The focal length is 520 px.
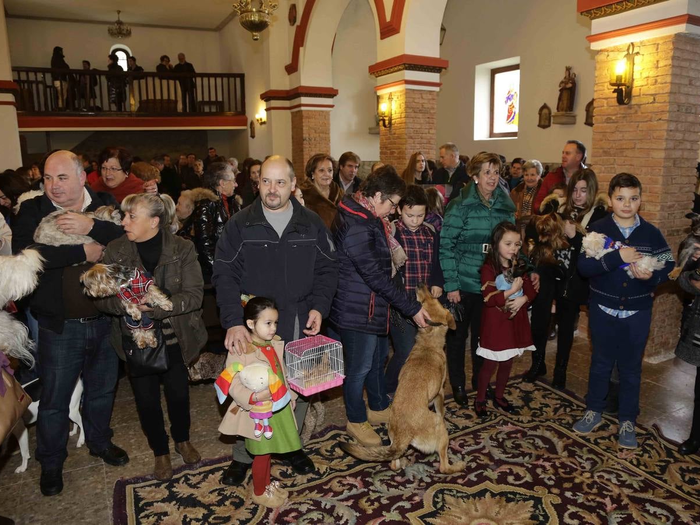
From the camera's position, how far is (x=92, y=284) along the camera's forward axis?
2.69 metres

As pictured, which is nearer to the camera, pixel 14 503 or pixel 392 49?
pixel 14 503

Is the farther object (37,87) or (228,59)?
(228,59)

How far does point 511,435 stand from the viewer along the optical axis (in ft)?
11.9

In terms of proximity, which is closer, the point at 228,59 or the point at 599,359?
the point at 599,359

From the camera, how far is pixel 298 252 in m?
2.99

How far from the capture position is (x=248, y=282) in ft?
9.79

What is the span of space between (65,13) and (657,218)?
725 inches

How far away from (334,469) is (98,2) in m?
16.8

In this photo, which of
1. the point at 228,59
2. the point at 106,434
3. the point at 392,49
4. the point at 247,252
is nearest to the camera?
the point at 247,252

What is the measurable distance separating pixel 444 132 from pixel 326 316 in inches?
518

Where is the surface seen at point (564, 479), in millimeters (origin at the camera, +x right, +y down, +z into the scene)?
(1314, 1325, 3136)

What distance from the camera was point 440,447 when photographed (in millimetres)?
3111

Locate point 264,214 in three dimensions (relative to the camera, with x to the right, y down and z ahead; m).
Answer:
(-0.49, -0.27, 2.96)

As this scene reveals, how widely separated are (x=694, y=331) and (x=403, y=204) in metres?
2.02

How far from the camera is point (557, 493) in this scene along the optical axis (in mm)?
3013

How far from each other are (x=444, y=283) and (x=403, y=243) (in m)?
0.49

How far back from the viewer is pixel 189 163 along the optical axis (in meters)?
12.9

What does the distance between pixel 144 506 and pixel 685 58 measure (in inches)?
221

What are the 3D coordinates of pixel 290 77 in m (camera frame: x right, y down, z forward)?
(-1.45, -4.52, 12.70)

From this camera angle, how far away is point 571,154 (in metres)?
5.03

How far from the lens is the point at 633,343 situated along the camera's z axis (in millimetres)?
3409

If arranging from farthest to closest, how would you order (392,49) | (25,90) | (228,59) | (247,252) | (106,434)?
(228,59)
(25,90)
(392,49)
(106,434)
(247,252)
